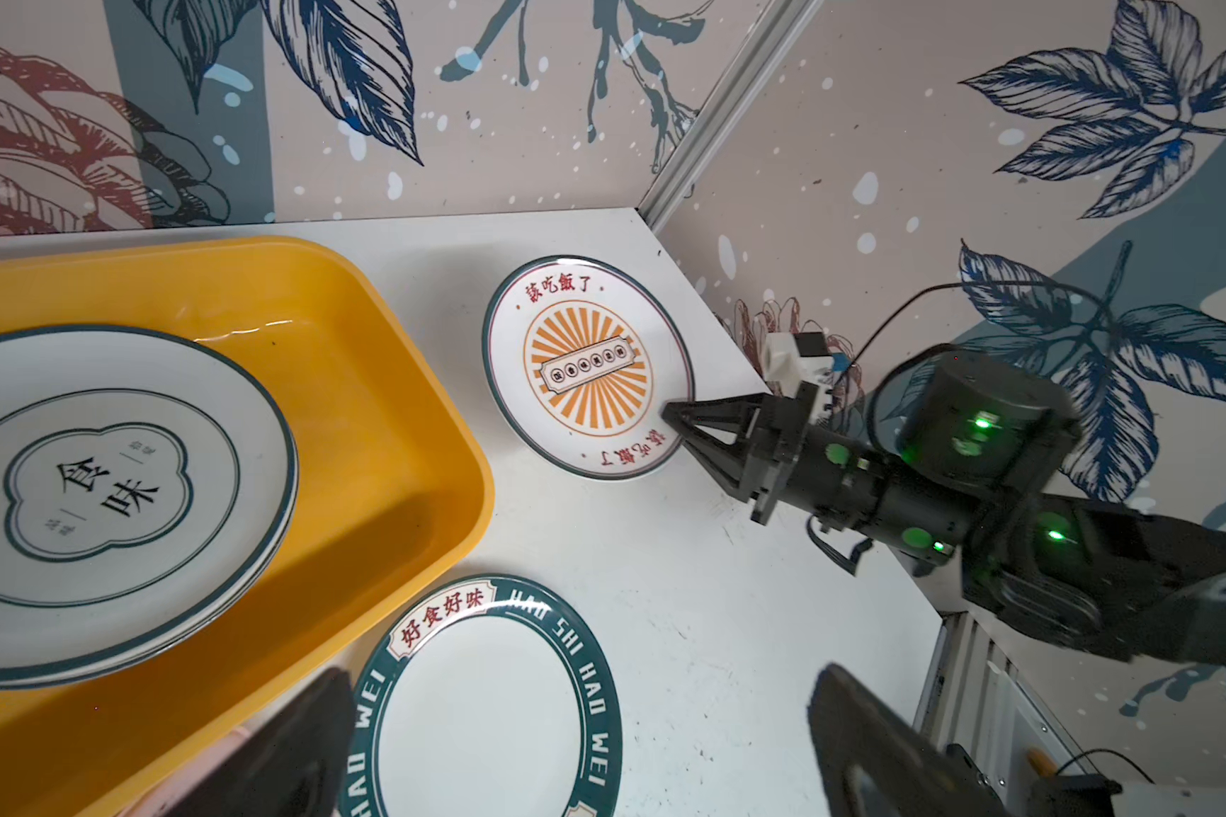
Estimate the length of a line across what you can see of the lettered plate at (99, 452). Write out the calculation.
True size ≈ 17.8 cm
Edges: (100, 326), (100, 673)
Apparent size = 673 - 326 = 347 px
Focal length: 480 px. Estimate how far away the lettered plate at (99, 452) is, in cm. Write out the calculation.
Depth = focal length · true size / apparent size = 480 · 17.8 / 347 = 24.6 cm
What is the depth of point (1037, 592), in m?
0.260
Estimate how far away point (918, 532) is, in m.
0.301
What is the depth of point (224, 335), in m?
0.343
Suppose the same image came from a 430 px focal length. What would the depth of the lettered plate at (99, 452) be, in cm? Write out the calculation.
Depth = focal length · true size / apparent size = 430 · 17.8 / 347 = 22.1 cm
